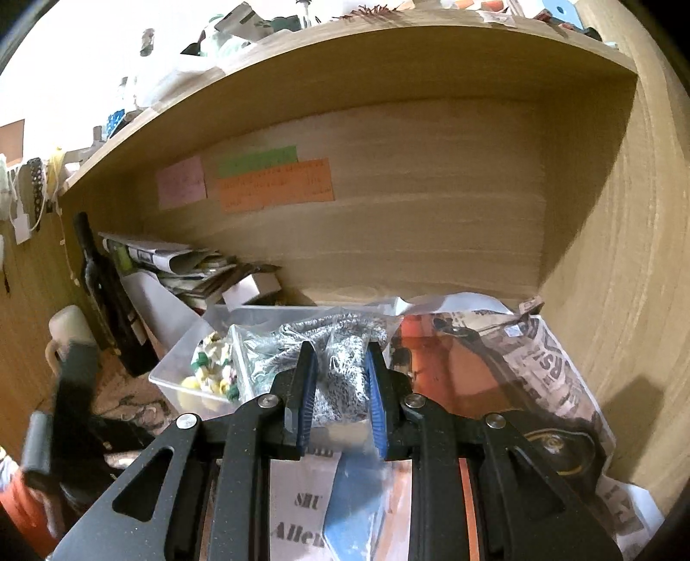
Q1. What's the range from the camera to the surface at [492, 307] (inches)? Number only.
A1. 14.3

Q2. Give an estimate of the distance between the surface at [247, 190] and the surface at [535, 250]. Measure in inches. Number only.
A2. 18.0

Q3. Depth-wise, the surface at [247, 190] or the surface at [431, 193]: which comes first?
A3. surface at [431, 193]

